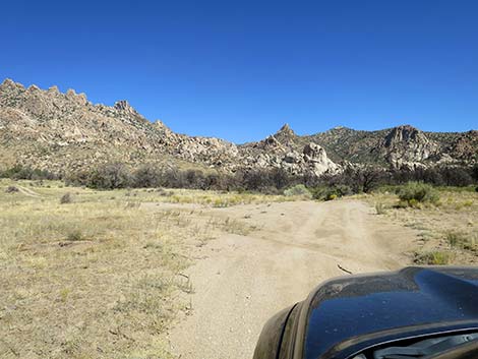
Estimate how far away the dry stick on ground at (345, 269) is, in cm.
682.8
